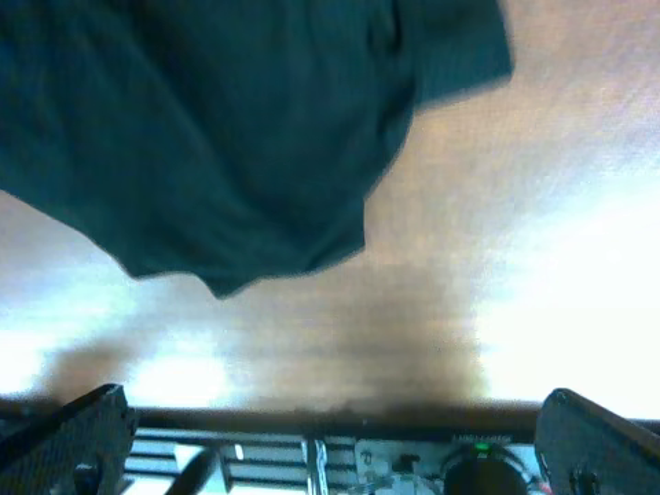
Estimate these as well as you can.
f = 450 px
Does the end effector need a leftward or rightward shift to align with the black garment near 190,123? left
Up or down, going by the wrist camera, to point the end effector at the black garment near 190,123? up
How much more forward travel do the fingers need to be level with the black garment near 190,123? about 27.3 centimeters
